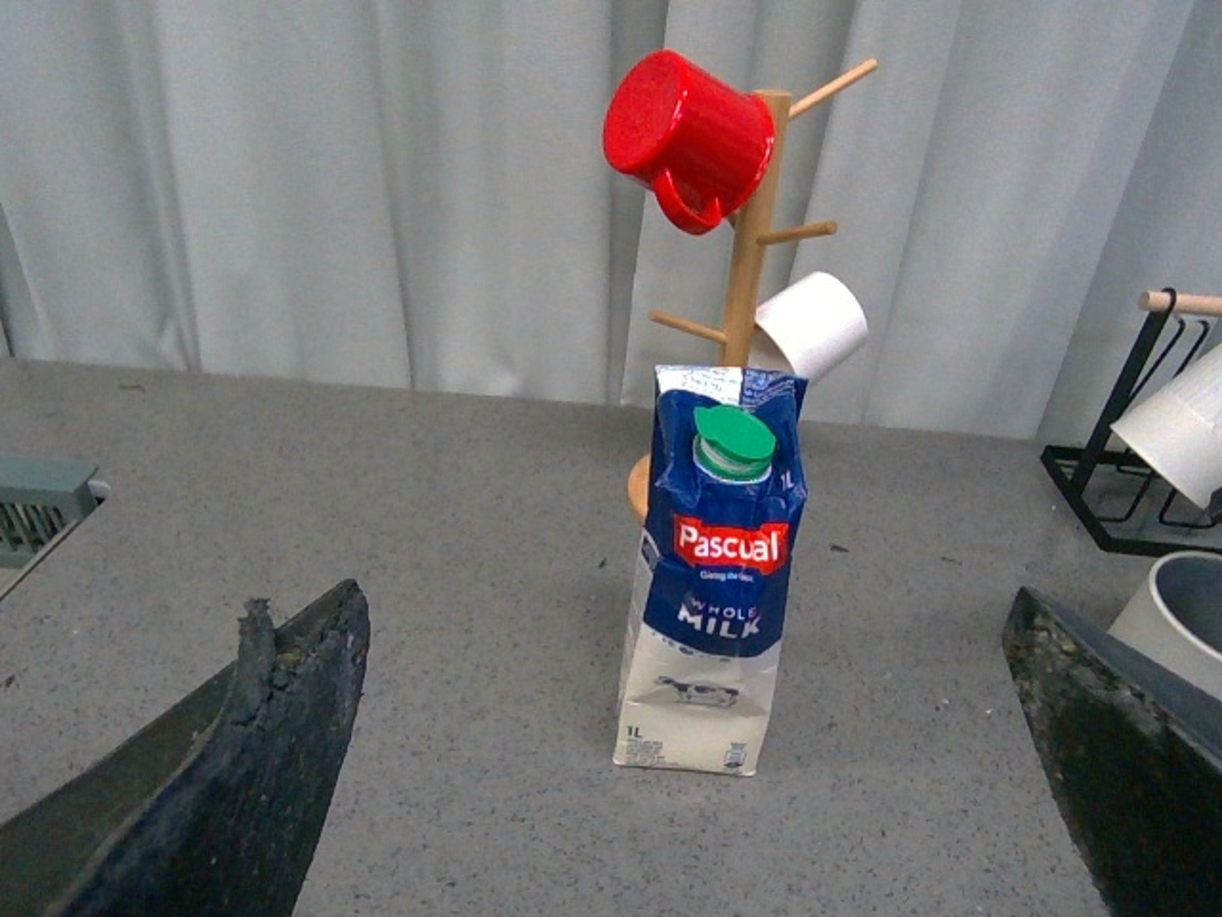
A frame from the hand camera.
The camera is 35 cm above the tabletop.
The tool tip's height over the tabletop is 28 cm.
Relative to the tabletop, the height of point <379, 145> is 21 cm.
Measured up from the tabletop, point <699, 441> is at 19 cm.
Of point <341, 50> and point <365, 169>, point <341, 50> is higher.
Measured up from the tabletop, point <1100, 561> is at 0 cm.
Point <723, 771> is 0 cm above the tabletop.
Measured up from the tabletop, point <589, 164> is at 21 cm.
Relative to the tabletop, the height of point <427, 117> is 24 cm.
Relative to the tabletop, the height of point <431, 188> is 18 cm.
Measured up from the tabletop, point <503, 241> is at 15 cm.
